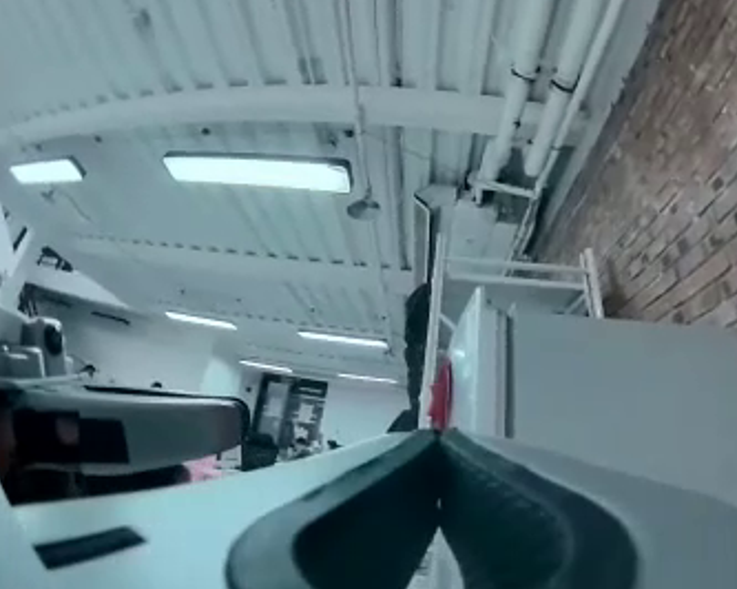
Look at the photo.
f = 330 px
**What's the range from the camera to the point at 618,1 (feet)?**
It's about 2.0 feet away.

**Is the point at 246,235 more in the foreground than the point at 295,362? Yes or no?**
Yes

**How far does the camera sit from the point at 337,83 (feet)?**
It's roughly 5.4 feet from the lens.

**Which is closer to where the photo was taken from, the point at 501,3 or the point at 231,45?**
I'd say the point at 501,3.

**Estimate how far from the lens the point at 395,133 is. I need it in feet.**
About 6.2 feet from the camera.

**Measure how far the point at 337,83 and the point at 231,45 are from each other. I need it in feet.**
About 2.1 feet.

